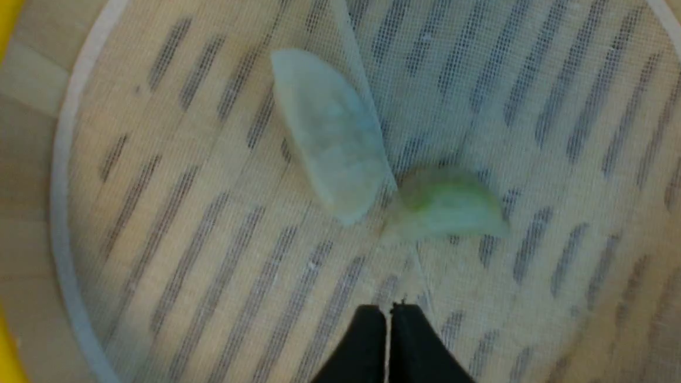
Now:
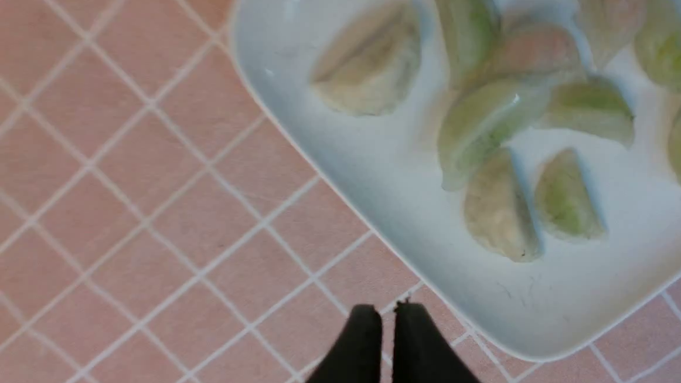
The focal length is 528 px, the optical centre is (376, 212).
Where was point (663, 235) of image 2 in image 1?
out of view
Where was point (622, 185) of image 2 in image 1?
out of view
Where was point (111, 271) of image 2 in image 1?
out of view
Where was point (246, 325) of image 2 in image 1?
out of view
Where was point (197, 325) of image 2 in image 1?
out of view
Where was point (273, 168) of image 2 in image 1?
out of view
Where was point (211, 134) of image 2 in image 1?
out of view
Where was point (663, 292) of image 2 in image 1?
out of view
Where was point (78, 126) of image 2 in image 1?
out of view
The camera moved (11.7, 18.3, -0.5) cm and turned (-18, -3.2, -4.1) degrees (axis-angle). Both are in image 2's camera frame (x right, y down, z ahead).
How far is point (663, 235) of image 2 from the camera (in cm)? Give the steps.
Match in image 1: out of view, so can't triangulate
Depth by eye: about 27.4 cm
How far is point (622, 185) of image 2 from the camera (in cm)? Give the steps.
Match in image 1: out of view, so can't triangulate
Depth by eye: about 26.8 cm
